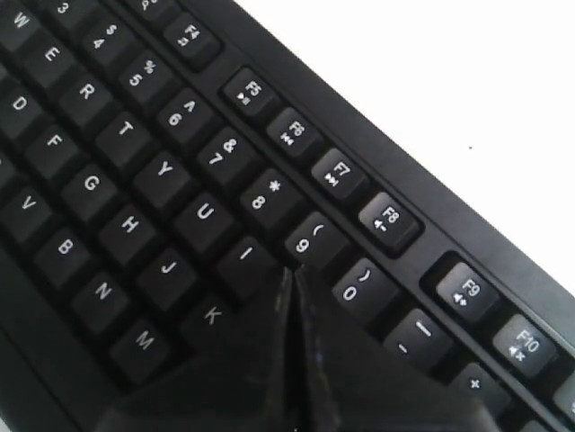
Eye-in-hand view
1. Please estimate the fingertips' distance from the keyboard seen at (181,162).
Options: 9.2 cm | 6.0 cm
6.0 cm
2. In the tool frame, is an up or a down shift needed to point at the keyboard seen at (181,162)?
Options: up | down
up
